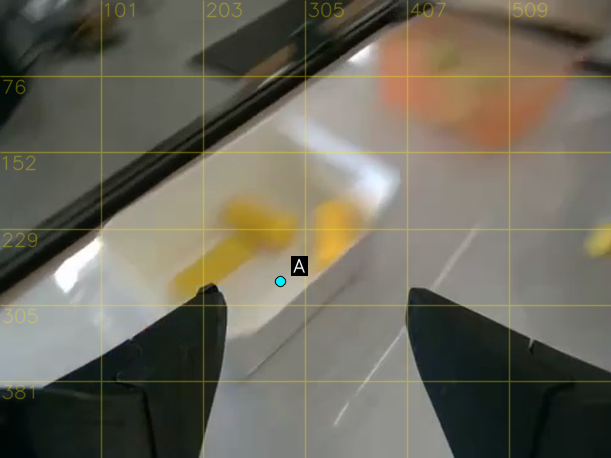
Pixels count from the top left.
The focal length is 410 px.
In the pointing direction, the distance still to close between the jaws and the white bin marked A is 22 centimeters.
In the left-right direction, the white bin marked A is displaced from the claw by 1 centimeter left.
